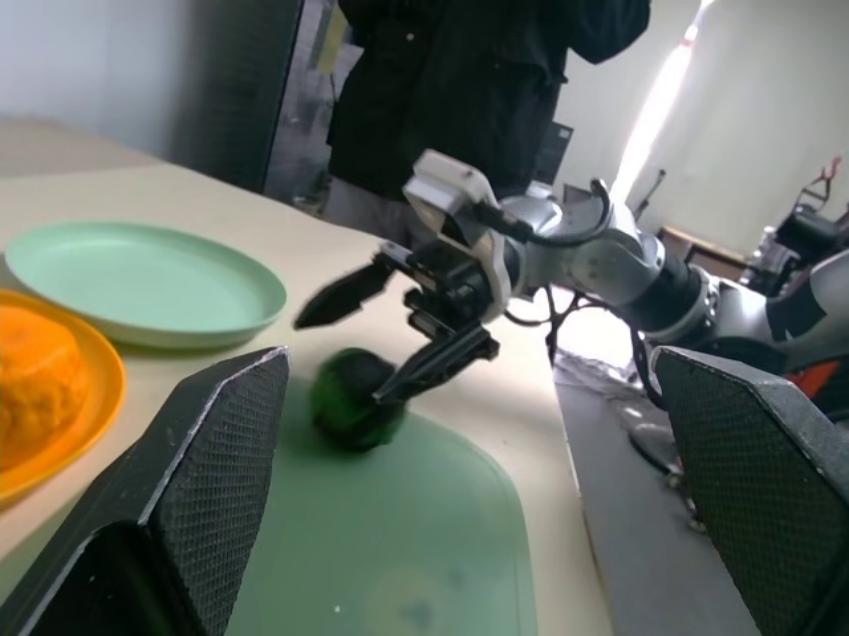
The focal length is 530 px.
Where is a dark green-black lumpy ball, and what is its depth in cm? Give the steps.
Pixel: (349, 418)
Edges: (336, 444), (379, 358)
Size in the image = sqrt((379 - 336)**2 + (444 - 358)**2) = 96 px
Physical size ~ 5.6 cm
Depth = focal length * physical size / size in the image = 530 * 5.6 / 96 = 30.9 cm
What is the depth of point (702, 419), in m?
0.087
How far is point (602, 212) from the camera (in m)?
0.340
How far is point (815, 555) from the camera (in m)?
0.061
